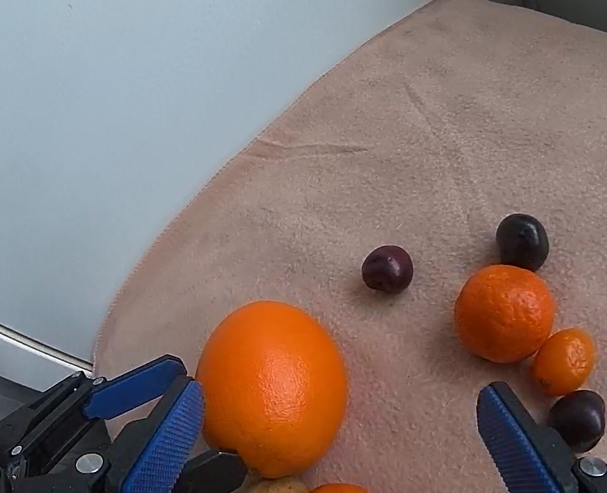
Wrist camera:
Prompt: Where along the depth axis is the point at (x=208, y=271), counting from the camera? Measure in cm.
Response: 25

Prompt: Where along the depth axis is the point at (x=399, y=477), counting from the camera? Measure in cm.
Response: 14

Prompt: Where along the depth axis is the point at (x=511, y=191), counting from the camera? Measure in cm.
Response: 18

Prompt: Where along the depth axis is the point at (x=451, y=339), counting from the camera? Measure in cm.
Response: 16

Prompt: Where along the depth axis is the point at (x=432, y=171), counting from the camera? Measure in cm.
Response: 21

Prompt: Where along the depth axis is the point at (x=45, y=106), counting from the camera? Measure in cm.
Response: 19

